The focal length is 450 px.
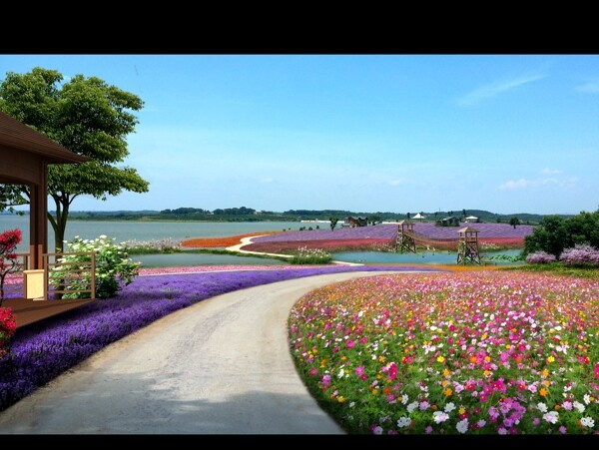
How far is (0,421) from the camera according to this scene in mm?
5879

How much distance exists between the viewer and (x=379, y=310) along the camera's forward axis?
9.93m

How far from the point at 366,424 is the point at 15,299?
1145cm

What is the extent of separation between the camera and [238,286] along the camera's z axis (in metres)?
18.1

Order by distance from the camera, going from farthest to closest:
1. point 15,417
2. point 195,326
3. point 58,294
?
point 58,294 > point 195,326 > point 15,417

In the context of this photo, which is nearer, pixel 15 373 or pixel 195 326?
pixel 15 373

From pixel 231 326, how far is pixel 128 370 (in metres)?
3.48

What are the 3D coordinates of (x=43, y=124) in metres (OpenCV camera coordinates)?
(-9.94, -3.92, 17.59)

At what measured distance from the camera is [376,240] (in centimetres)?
3381

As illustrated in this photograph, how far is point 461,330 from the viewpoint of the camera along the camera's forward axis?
25.5ft

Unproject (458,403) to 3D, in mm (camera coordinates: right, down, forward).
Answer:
(1942, 2180, 5527)

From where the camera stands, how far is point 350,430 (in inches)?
214

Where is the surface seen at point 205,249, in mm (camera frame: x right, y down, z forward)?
(-7086, 1874, 34031)

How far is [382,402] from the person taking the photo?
225 inches

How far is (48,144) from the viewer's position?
11.6 metres

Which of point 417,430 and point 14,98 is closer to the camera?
point 417,430

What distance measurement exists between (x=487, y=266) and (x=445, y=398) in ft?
66.7

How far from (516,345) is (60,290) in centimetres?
1133

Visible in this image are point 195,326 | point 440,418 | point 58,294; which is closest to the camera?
point 440,418

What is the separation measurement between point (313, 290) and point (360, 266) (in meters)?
9.82

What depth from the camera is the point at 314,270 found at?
23141mm

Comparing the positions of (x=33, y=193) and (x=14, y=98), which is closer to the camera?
(x=33, y=193)

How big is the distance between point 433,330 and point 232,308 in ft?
23.2
